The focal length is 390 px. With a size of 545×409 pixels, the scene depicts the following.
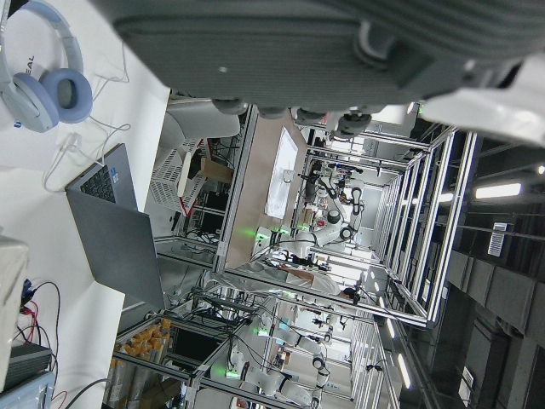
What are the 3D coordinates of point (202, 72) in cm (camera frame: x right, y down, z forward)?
(-1.8, -3.2, 9.8)

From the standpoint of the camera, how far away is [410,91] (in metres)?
0.087

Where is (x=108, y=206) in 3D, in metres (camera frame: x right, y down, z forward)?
(-0.361, 0.008, 0.859)

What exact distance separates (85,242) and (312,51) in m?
0.966

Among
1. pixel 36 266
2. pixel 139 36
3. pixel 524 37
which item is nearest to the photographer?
pixel 524 37

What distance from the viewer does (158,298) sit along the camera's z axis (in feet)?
3.044

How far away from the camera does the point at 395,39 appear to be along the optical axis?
0.078 metres

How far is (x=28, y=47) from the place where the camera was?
0.685 metres

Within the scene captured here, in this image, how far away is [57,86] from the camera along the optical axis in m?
0.740

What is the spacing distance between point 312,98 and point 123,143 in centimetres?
94.4

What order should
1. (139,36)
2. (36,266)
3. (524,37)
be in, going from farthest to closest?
(36,266) → (139,36) → (524,37)

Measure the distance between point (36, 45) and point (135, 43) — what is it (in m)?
0.765

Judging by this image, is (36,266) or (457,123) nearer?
(457,123)

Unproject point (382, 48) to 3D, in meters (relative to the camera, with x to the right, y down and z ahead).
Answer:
(0.022, -0.032, 0.081)

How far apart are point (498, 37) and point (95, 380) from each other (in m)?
1.207

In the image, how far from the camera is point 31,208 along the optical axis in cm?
81.4

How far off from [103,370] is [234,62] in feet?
3.843

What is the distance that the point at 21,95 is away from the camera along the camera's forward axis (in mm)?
626

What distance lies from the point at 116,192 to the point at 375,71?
0.969m

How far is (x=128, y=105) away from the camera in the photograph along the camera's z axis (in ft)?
3.150

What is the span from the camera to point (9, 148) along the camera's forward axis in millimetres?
684

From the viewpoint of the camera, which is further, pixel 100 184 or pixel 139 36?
pixel 100 184
